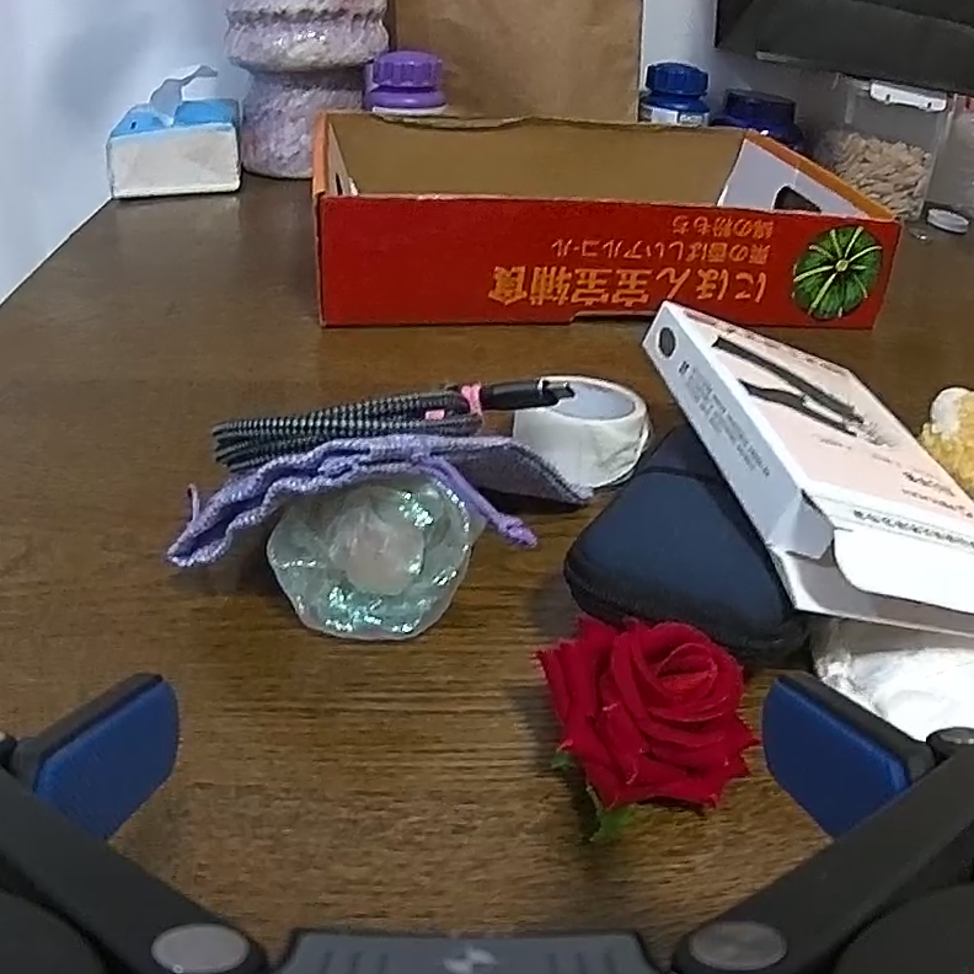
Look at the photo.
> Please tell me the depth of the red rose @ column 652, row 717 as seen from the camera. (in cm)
Around 21.3 centimetres.
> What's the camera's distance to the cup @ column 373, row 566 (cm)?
Around 25.9 centimetres.
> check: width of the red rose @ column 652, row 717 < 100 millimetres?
Yes.
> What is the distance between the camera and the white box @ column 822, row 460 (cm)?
Around 25.9 centimetres.
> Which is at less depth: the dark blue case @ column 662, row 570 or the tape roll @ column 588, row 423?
The dark blue case.
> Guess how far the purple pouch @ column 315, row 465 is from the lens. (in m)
Around 0.236 metres.
